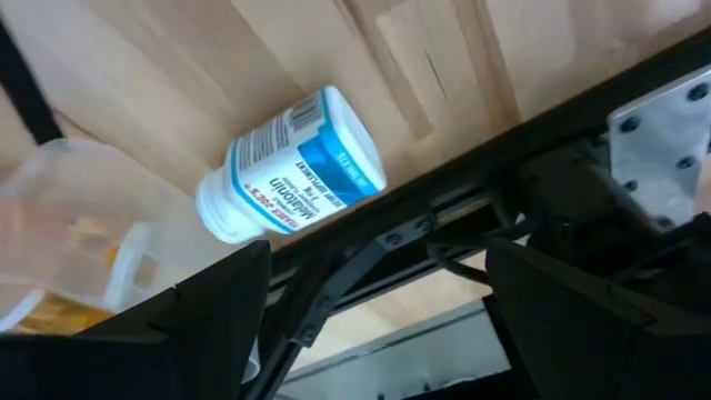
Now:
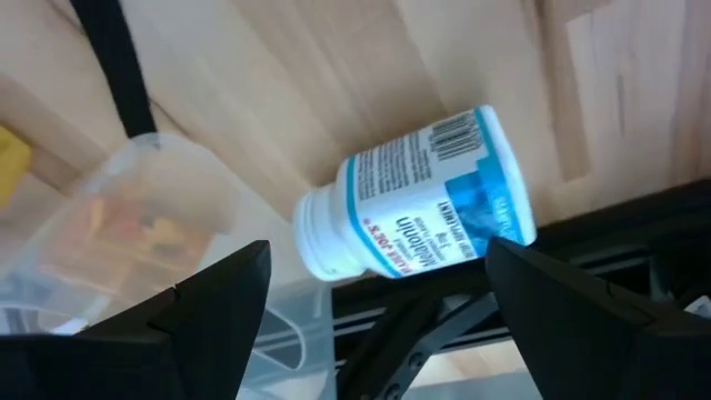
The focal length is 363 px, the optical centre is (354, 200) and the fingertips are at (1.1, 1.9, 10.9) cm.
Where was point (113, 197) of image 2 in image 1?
[32, 200]
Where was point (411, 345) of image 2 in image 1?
[317, 290]
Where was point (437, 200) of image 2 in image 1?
[294, 161]
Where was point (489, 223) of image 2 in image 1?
[342, 176]
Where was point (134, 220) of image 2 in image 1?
[57, 220]
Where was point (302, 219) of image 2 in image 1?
[203, 195]
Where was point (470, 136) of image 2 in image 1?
[316, 109]
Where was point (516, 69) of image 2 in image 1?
[349, 56]
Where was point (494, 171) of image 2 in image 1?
[330, 133]
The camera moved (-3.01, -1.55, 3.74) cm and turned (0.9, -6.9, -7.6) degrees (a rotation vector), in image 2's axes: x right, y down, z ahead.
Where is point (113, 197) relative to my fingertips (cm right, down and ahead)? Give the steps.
Match in image 1: (32, 200)
Lens distortion: small
With the camera's turn undone = (32, 200) rotated by (-0.9, 6.9, 7.6) degrees = (105, 169)
Disparity in y = 169 - 197 = -28 px
Pixels from centre = 169 - 200 = -31 px
Depth = (focal length * move down - pixels from centre * move ahead) / disparity = (363 * (-1.55) - (-31) * 3.74) / (-28) = (-562.65 - (-115.94)) / (-28) = -446.71 / (-28) = 16.0 cm
Right of the camera: about -10.8 cm
Down from the camera: about -0.1 cm
Offset = (right, down, depth) - fingertips = (-10.8, -0.1, 16.0) - (1.1, 1.9, 10.9) = (-11.9, -2.0, 5.1) cm
Between the fingers? no
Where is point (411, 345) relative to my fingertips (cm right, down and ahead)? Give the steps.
Match in image 1: (317, 290)
Lens distortion: small
With the camera's turn undone = (317, 290) rotated by (-0.9, 6.9, 7.6) degrees = (349, 293)
Disparity in x = 349 - 411 = -62 px
Pixels from centre = 349 - 354 = -5 px
Depth = (focal length * move right - pixels from centre * move ahead) / disparity = (363 * (-3.01) - (-5) * 3.74) / (-62) = (-1092.63 - (-18.7)) / (-62) = -1073.93 / (-62) = 17.3 cm
Right of the camera = (x - centre x) * depth / focal length = (411 - 354) * 17.3 / 363 = 2.7 cm
Down from the camera = (y - centre y) * depth / focal length = (345 - 200) * 17.3 / 363 = 6.9 cm
Offset = (right, down, depth) - fingertips = (2.7, 6.9, 17.3) - (1.1, 1.9, 10.9) = (1.6, 5.0, 6.4) cm
Between the fingers? no
